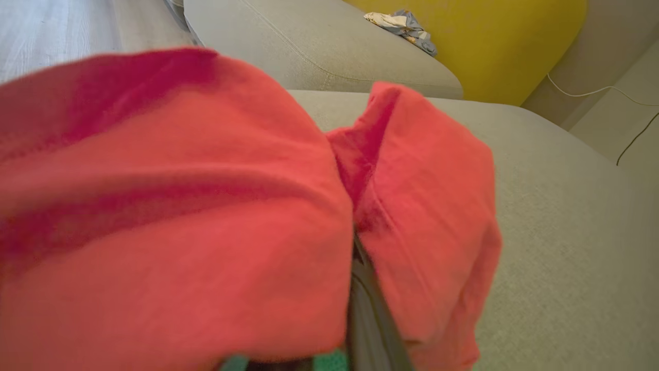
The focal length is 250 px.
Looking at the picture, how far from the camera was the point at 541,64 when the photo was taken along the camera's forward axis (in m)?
0.747

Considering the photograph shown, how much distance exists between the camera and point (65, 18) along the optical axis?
41.38 inches

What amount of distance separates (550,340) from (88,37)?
154.6cm

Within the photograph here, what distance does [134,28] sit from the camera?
115.0 centimetres

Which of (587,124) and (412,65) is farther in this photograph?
(587,124)

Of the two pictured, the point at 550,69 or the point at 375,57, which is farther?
the point at 550,69

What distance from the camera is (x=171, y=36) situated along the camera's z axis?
118.3cm

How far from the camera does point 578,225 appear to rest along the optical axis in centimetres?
26.3

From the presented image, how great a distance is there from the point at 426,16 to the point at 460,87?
0.306 m

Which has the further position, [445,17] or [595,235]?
[445,17]

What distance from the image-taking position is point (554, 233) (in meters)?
0.237

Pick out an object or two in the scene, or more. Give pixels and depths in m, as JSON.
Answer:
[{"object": "seat", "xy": [556, 232], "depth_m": 0.239}, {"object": "small patterned cloth", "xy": [401, 23], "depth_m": 0.758}, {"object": "yellow cushion", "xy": [489, 41], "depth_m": 0.701}]

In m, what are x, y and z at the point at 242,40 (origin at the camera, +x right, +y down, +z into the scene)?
(-0.229, -0.385, 0.674)

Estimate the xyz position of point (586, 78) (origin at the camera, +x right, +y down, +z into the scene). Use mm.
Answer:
(808, -334, 762)

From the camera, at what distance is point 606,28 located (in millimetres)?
700

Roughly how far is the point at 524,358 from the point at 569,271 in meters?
0.115

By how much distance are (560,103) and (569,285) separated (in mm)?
936

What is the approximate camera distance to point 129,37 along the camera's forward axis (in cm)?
106.6
